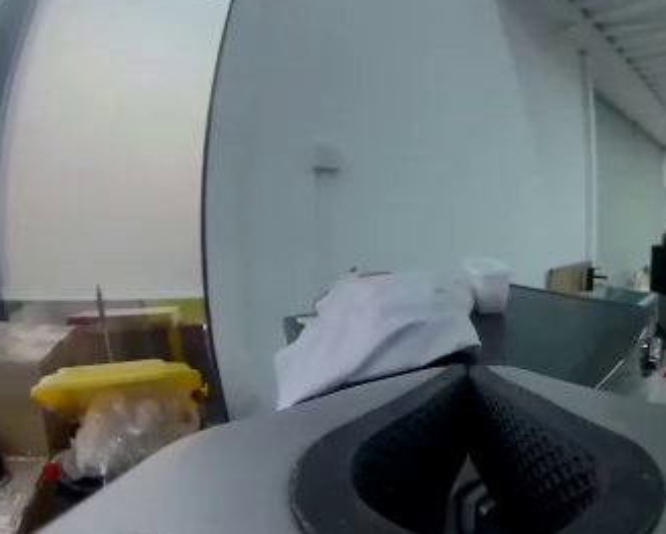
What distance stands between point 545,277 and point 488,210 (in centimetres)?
67.8

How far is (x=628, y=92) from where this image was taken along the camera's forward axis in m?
1.75

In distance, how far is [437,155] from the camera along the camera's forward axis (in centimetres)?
117.4

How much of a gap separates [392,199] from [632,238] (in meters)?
3.30

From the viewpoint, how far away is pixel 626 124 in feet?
6.87

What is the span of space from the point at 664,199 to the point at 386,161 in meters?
5.24

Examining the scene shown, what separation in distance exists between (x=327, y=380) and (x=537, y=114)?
1.80m

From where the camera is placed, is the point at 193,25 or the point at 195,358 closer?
the point at 193,25

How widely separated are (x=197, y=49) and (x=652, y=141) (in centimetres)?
518.4

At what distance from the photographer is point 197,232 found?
1.24m

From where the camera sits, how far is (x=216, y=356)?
1.04 m

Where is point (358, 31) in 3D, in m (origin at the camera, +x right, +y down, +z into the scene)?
(0.031, -0.868, 0.974)

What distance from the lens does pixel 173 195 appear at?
1.17 m

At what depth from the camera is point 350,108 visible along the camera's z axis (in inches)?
40.54

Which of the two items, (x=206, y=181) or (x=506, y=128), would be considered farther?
(x=506, y=128)

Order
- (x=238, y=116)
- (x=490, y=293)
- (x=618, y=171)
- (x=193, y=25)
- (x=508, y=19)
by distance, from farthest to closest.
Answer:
(x=618, y=171) → (x=508, y=19) → (x=193, y=25) → (x=238, y=116) → (x=490, y=293)

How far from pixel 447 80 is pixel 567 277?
143.1 centimetres

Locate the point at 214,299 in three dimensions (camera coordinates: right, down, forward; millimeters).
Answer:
(-367, 102, 1007)

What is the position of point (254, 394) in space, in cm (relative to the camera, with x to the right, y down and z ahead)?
(-27.9, 43.0, 109.1)

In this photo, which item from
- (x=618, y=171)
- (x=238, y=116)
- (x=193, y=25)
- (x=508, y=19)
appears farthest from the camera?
(x=618, y=171)

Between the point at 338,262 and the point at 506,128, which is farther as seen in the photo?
the point at 506,128

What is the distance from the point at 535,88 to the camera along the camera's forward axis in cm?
131.0

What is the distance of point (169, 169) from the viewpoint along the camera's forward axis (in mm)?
1145
